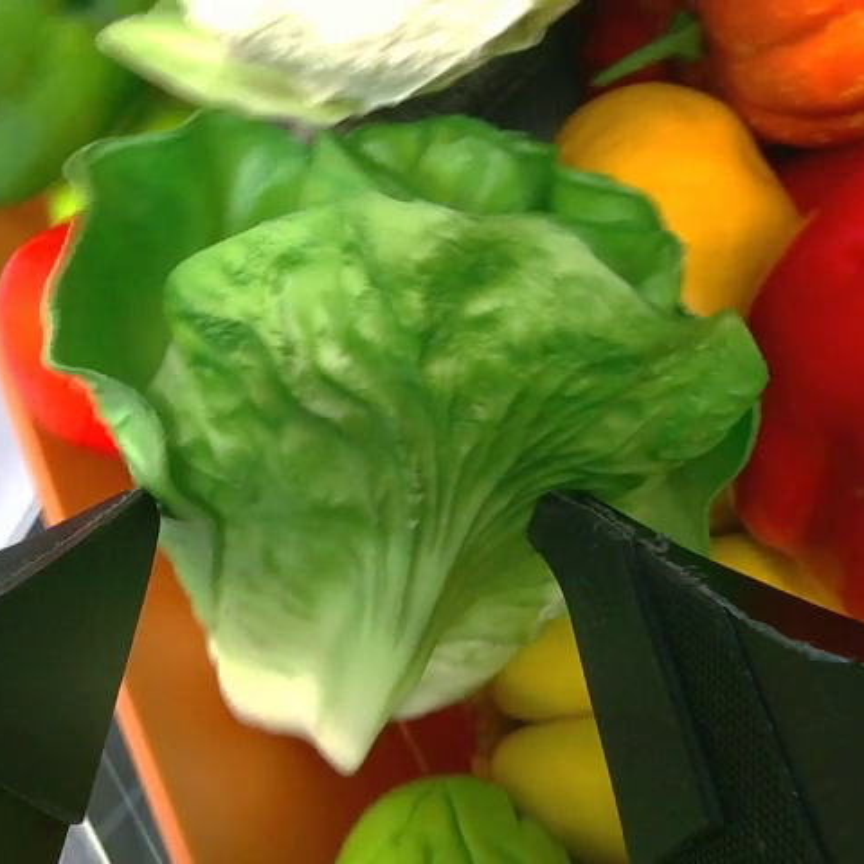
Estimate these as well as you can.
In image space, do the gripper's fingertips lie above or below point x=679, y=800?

Above

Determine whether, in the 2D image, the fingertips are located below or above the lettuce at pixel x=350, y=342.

Below

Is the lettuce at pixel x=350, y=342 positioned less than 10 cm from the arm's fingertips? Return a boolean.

True

